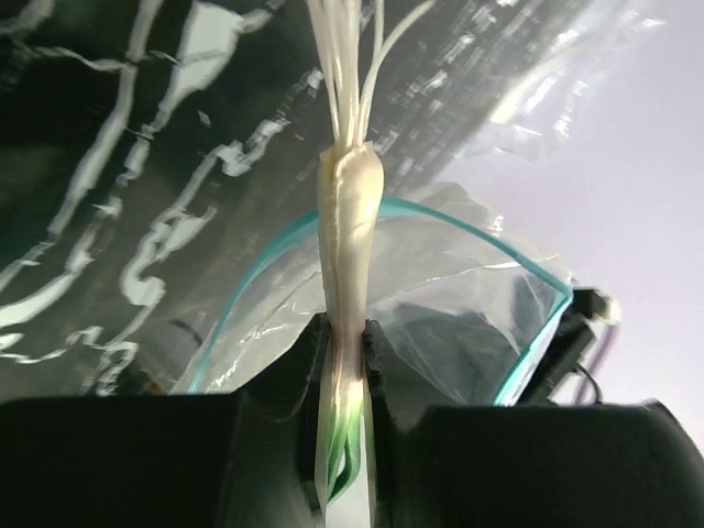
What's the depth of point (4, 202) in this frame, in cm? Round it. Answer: About 7 centimetres.
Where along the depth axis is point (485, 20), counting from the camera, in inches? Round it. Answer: About 8 inches.
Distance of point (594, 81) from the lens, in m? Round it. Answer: About 0.48 metres.
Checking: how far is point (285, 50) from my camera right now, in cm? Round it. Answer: About 10 centimetres.
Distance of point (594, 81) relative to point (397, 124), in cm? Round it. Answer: About 38 centimetres.
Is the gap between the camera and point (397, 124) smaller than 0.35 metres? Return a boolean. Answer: True
